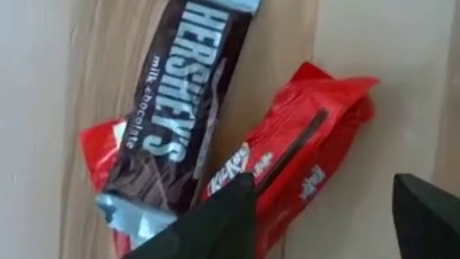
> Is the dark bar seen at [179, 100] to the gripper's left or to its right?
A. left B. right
A
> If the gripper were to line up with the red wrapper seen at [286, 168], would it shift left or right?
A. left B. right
A
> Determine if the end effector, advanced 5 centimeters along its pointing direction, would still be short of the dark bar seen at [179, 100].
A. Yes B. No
B
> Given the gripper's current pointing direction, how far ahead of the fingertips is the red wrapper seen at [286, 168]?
19 millimeters.
